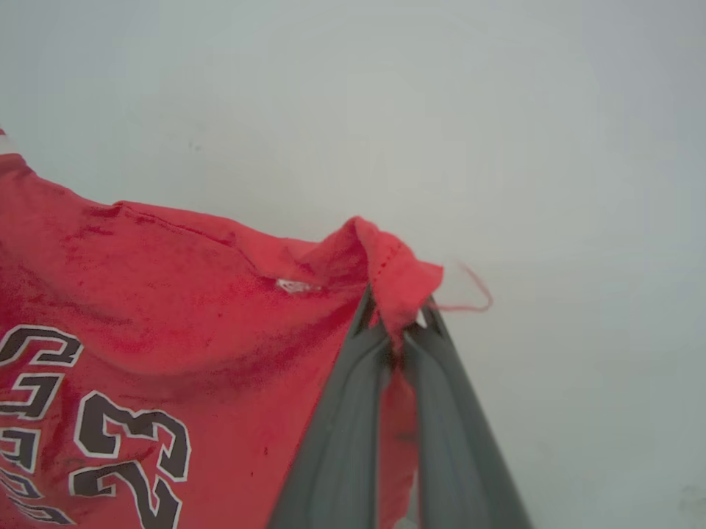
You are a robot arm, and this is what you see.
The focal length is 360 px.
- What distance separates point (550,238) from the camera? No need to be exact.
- 320 millimeters
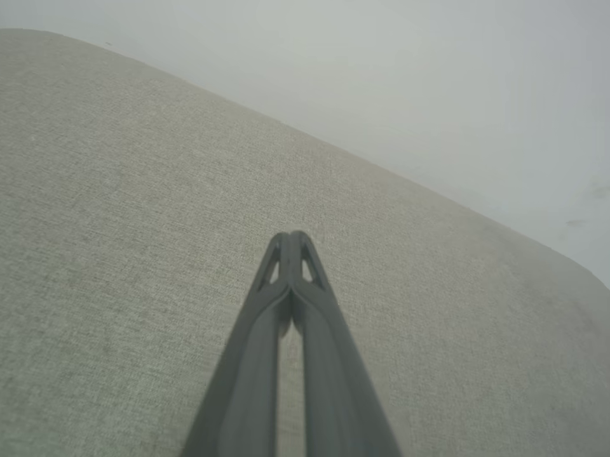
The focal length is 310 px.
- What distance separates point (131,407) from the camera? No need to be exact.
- 153 millimeters
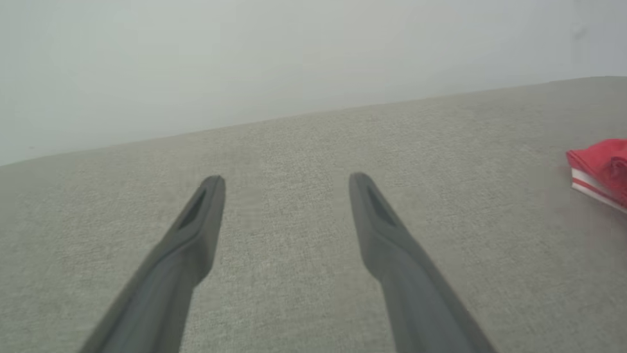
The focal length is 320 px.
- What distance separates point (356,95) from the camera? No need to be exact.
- 603 millimeters
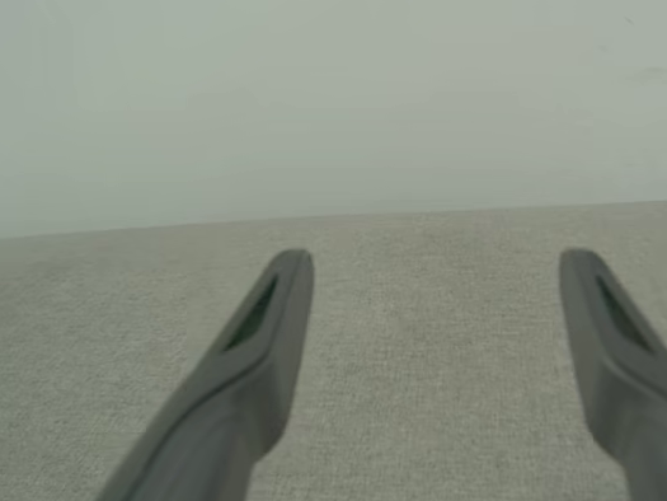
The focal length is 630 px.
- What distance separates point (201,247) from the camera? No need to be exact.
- 522 millimeters
